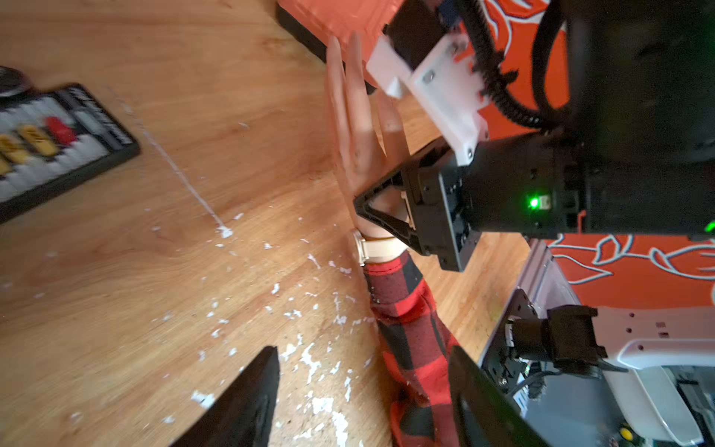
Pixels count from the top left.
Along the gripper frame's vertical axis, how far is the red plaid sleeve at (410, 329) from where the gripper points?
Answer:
12.6 cm down.
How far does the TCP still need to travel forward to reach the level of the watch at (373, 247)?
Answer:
14.8 cm forward.
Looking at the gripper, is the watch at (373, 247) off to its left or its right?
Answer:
Right!
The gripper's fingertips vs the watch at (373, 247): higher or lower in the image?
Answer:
Lower.
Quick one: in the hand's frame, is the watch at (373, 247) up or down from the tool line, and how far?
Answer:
5.1 cm down.
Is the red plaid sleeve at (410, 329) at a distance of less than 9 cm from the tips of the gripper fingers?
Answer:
no
